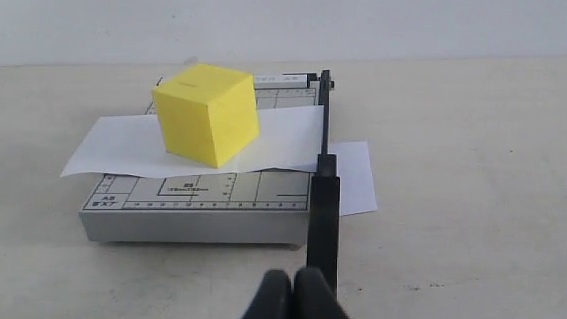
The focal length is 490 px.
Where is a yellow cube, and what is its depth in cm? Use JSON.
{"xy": [206, 107], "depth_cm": 37.5}
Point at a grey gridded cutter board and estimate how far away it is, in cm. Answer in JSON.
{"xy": [261, 207], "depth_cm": 36.2}
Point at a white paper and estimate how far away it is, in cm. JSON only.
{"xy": [121, 145], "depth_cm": 44.6}
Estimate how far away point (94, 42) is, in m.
0.687
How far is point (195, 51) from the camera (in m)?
0.679
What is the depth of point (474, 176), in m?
0.437
